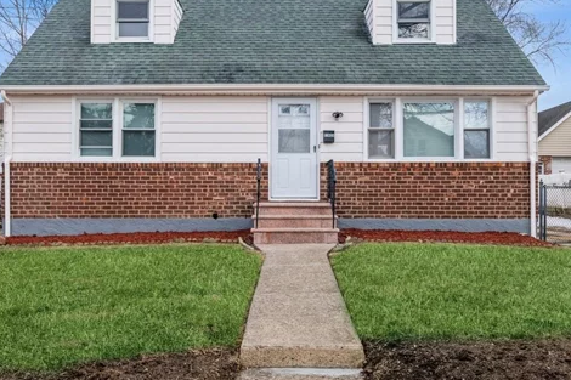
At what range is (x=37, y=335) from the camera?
4.38 m

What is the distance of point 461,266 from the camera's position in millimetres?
6920

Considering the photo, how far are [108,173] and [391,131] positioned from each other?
590 cm

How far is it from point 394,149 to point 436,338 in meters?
7.08

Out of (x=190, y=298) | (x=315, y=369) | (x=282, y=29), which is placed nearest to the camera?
(x=315, y=369)

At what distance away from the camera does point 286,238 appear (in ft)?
30.4

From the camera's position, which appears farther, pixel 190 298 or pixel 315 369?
pixel 190 298

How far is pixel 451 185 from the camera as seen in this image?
11.0 metres

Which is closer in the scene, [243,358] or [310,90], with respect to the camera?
[243,358]

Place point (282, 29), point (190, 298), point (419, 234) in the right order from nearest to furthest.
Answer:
point (190, 298)
point (419, 234)
point (282, 29)

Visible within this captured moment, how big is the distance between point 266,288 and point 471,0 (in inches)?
422

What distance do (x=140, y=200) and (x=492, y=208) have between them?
284 inches

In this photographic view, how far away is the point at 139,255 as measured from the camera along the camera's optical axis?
784 centimetres

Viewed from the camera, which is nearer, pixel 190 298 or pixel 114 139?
pixel 190 298

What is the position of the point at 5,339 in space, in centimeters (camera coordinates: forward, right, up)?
(429, -224, -119)

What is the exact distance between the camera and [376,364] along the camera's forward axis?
396 cm

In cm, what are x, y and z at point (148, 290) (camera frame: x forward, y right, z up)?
(580, -148, -109)

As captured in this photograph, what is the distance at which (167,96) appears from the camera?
35.9 feet

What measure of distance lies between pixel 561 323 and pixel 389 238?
16.7 feet

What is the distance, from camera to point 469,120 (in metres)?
11.0

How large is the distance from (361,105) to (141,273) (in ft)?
20.3

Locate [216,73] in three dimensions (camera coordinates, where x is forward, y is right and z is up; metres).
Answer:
(11.07, -1.43, 2.44)

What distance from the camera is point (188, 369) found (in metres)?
3.77
